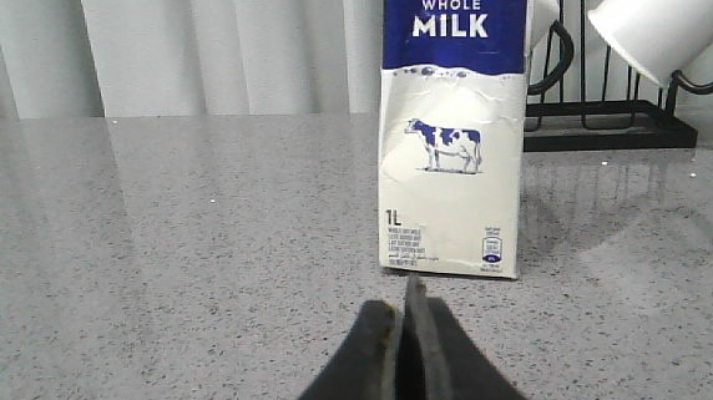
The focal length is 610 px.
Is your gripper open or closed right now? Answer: It looks closed.
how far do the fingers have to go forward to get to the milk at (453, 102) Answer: 19.8 centimeters
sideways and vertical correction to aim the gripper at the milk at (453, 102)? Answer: right by 2.9 centimeters; up by 1.3 centimeters
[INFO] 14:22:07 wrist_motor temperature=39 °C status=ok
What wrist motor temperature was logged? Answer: 39 °C
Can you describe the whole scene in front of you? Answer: A blue and white carton with a cow printed on it stands on a speckled grey countertop. Behind it on the right is a black wire rack with white items that look like mugs, and a pale panelled wall runs along the back. The dark tips of my gripper show at the bottom of the view.
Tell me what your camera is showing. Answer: A carton of whole milk stands on a speckled grey surface, with a black wire rack holding white items behind it.
